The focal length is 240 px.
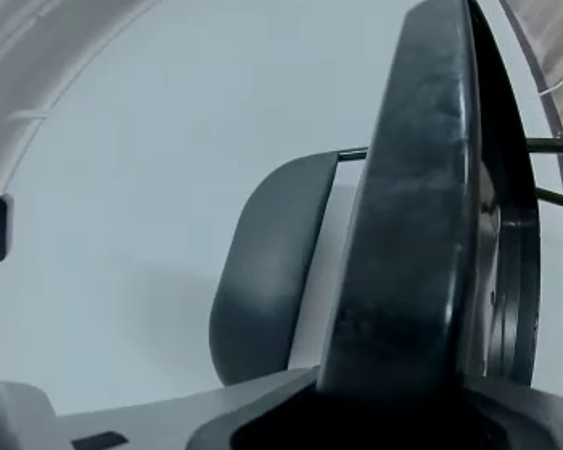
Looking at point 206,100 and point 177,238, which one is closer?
point 177,238

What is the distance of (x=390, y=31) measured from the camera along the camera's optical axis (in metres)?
0.685

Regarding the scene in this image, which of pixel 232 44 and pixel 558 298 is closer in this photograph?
pixel 558 298

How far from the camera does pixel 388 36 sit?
0.674 m

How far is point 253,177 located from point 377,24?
2.443ft

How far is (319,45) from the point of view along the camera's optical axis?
703mm

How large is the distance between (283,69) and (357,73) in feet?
0.703

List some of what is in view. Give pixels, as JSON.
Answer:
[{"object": "seat", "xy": [272, 275]}]

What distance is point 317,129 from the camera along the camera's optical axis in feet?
1.865

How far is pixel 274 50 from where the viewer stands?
2.392ft

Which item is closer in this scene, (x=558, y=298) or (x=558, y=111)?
(x=558, y=298)

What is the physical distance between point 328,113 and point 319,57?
254 millimetres

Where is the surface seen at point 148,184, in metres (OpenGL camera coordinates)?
(-0.334, 0.103, -0.621)

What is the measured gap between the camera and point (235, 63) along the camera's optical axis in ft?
2.418

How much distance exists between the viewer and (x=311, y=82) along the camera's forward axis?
63.6 cm

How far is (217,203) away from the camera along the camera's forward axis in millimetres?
553

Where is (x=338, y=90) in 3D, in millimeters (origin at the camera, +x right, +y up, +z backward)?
(132, 363, -606)

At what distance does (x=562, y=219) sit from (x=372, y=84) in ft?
2.046
